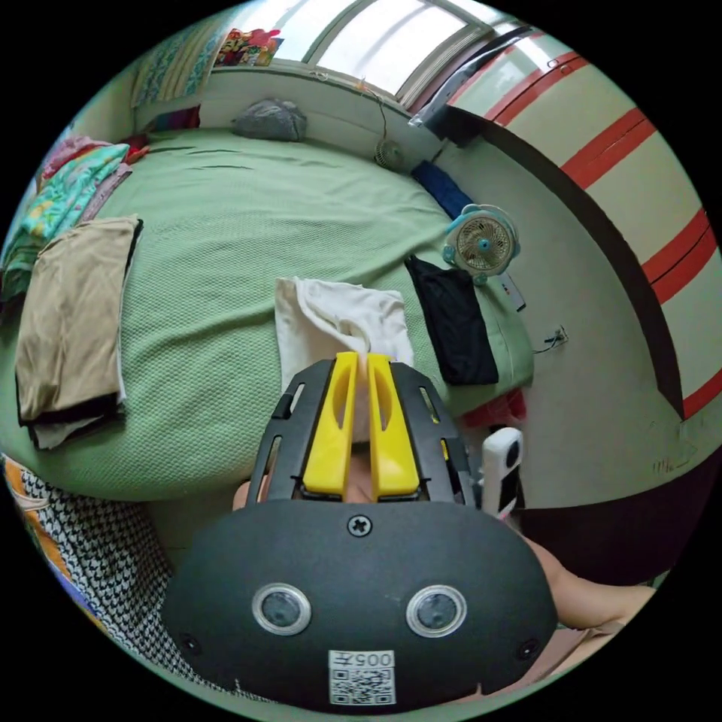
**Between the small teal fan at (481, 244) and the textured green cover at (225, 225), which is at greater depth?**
The small teal fan

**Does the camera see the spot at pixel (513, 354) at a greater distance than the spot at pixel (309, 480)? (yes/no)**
Yes

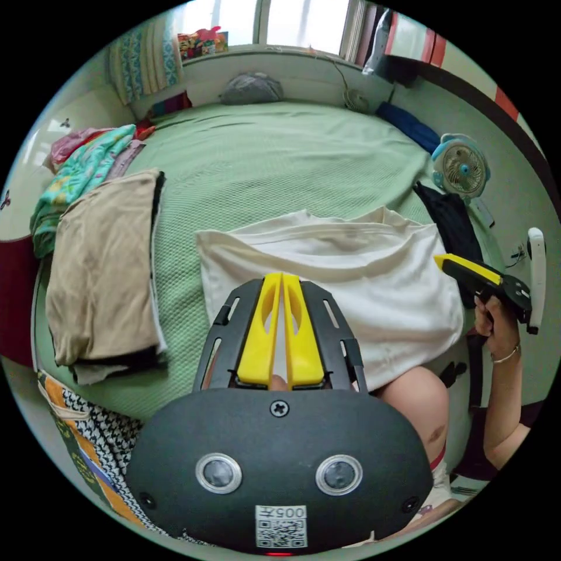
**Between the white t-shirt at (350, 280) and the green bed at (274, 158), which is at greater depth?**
The green bed

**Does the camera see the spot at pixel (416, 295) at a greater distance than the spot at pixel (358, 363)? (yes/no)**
Yes

